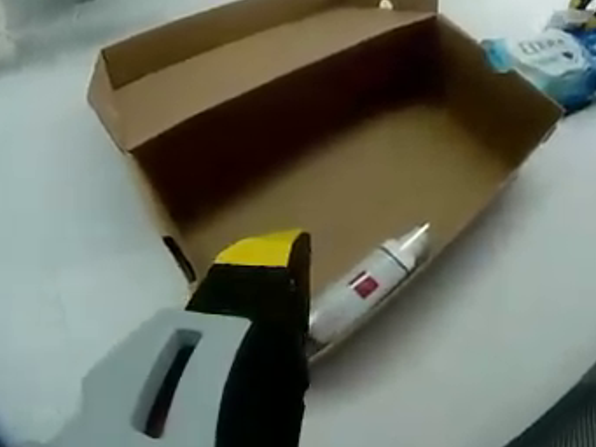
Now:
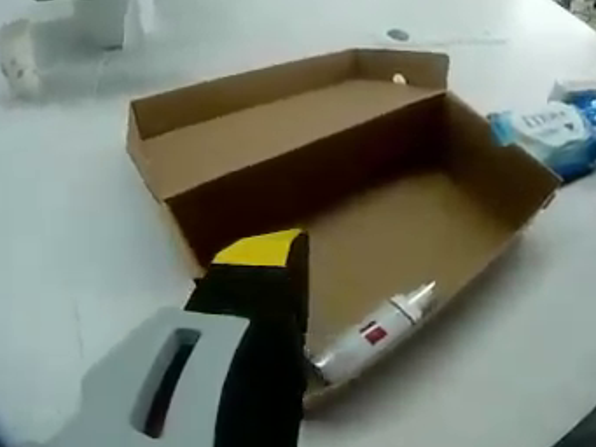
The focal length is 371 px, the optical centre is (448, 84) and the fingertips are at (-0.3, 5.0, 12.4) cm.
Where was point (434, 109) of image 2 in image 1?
[424, 32]
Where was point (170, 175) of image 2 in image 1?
[137, 122]
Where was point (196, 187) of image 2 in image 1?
[164, 132]
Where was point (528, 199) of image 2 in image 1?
[527, 132]
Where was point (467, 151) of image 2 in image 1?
[460, 77]
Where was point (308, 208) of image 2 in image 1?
[286, 148]
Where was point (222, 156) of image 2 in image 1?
[193, 96]
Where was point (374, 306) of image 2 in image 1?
[363, 253]
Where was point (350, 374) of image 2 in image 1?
[340, 334]
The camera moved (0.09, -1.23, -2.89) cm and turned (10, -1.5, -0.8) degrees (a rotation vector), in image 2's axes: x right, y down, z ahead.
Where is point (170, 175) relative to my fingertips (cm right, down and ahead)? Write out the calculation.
Match in image 1: (137, 122)
Lens distortion: too large to triangulate
Estimated depth ≈ 21.0 cm
Right of the camera ≈ -20.4 cm
Down from the camera ≈ 6.7 cm
Offset = (right, down, depth) - fingertips = (-20.4, 6.7, 21.0) - (-0.3, 5.0, 12.4) = (-20.1, 1.7, 8.6) cm
Would the fingertips close on that exact spot? no
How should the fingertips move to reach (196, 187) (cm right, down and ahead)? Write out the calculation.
Match in image 1: (164, 132)
Lens distortion: too large to triangulate
Estimated depth ≈ 19.8 cm
Right of the camera ≈ -16.7 cm
Down from the camera ≈ 6.9 cm
Offset = (right, down, depth) - fingertips = (-16.7, 6.9, 19.8) - (-0.3, 5.0, 12.4) = (-16.4, 1.9, 7.4) cm
Would the fingertips close on that exact spot? no
